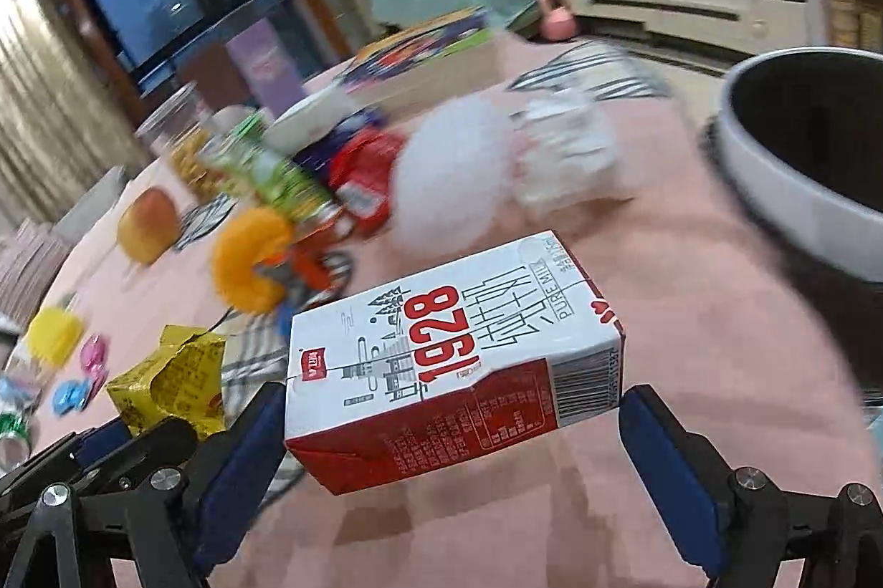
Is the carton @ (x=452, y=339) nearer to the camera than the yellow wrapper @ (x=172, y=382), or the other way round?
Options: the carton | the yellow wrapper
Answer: the carton
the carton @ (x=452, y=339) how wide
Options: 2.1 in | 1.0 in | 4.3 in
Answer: 2.1 in
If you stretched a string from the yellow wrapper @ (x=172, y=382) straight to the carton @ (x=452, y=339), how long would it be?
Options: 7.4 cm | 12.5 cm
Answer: 12.5 cm
